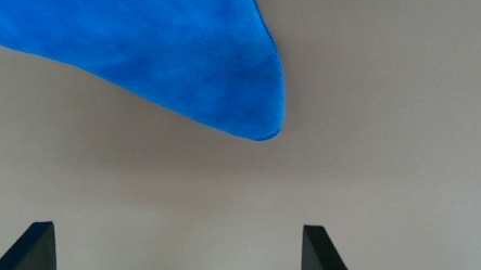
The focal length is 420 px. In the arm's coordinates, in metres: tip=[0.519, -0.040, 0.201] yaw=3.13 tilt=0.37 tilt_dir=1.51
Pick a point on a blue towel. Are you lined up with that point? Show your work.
Blue towel: pixel (150, 11)
Where the gripper would land: (198, 46)
Error right in the image ≈ -0.034 m
Error up in the image ≈ 0.031 m
Image right, in the arm's axes = (cos(yaw), sin(yaw)) = (cos(3.13), sin(3.13)) = (-1.000, 0.012)
Image up, in the arm's axes = (-sin(yaw), cos(yaw)) = (-0.012, -1.000)
Move = error right · image right + error up · image up = -0.034 · (-1.000, 0.012) + 0.031 · (-0.012, -1.000) = (0.034, -0.031) m
New position = tip + move = (0.519, -0.040) + (0.034, -0.031) = (0.553, -0.071) m
Length of the move = √(0.034² + (-0.031)²) = 0.046 m
Lined up (within 0.02 m)? 0.046 ≥ 0.02, so no
